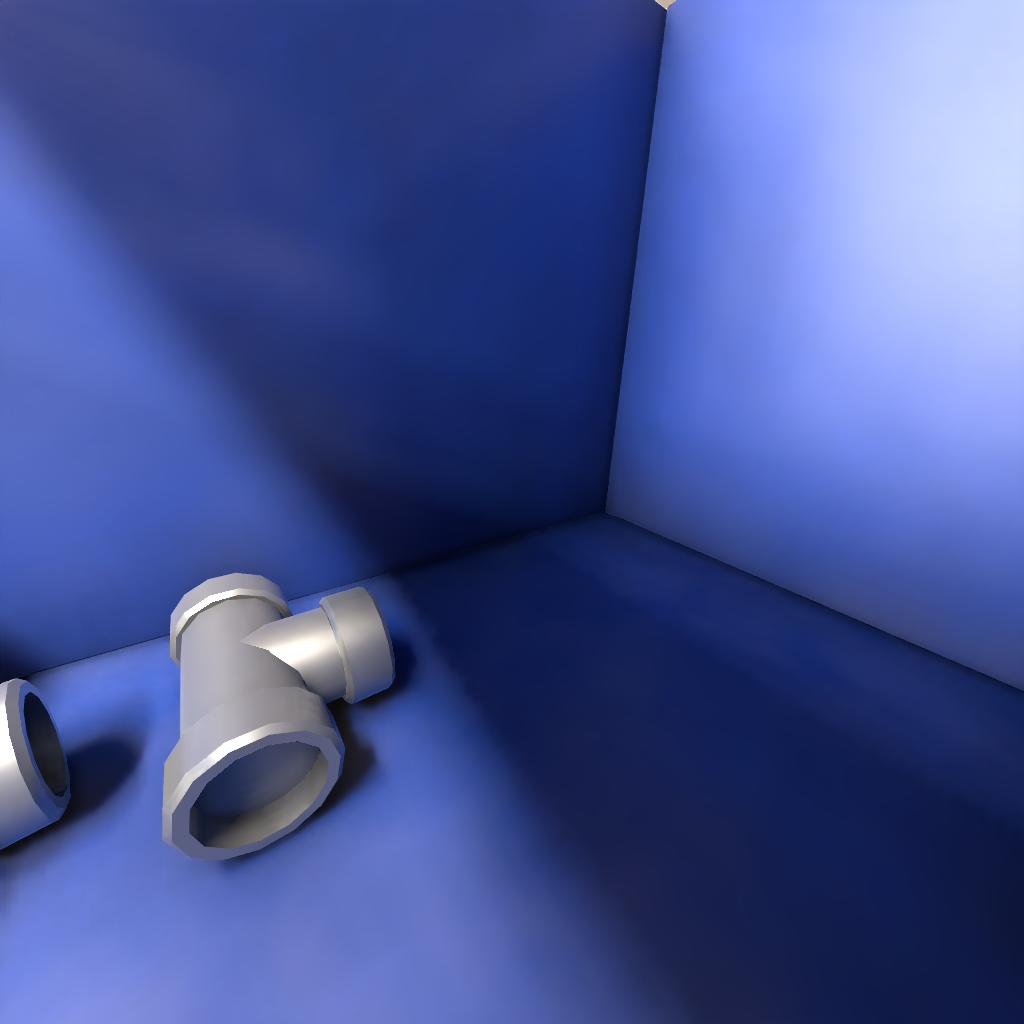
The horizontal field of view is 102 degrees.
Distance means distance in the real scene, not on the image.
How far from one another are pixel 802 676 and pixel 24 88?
0.292 metres

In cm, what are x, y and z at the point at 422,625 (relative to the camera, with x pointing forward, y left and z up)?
(17.5, 3.8, -4.8)

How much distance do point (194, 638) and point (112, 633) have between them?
6.4 centimetres

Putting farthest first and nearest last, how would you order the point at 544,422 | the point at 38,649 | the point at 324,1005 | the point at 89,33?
the point at 544,422
the point at 38,649
the point at 89,33
the point at 324,1005

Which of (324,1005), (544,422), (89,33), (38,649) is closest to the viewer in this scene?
(324,1005)

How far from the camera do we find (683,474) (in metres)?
0.242

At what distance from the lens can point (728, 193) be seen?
0.195 meters

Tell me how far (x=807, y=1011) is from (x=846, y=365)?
7.84 inches

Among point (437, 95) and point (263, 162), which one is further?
point (437, 95)

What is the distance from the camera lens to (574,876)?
9.4 cm

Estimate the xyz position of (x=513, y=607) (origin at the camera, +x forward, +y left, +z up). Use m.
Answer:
(0.189, -0.001, -0.044)

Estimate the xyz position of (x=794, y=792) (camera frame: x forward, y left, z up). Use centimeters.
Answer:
(11.3, -7.7, -7.7)

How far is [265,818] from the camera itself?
0.099 meters

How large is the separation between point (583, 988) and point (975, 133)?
25.8 cm

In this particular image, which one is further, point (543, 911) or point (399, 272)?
point (399, 272)

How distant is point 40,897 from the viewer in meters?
0.087

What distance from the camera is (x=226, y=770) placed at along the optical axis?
0.303ft

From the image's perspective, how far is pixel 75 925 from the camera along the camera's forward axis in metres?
0.084

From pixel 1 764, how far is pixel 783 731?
0.198 meters

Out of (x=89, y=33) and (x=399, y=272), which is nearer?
(x=89, y=33)

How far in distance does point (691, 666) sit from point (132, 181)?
24.0 centimetres

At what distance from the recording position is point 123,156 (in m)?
0.118

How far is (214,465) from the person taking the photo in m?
0.154
